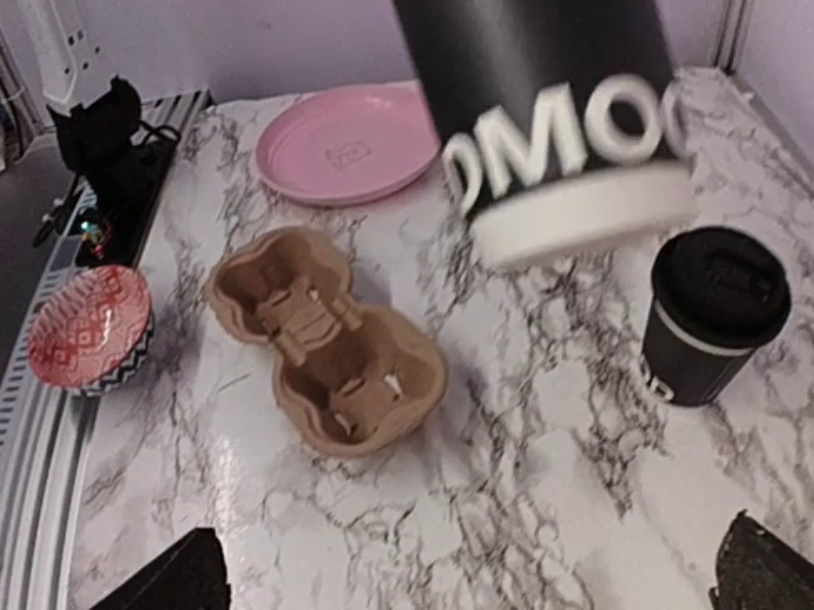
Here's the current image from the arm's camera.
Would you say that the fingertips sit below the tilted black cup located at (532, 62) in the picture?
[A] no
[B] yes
[B]
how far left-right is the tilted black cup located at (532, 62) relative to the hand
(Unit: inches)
right: 0.5 inches
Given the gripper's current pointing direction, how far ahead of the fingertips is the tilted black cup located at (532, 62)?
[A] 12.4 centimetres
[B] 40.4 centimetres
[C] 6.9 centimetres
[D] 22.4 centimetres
[C]
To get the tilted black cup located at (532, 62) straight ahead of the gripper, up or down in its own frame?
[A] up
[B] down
[A]
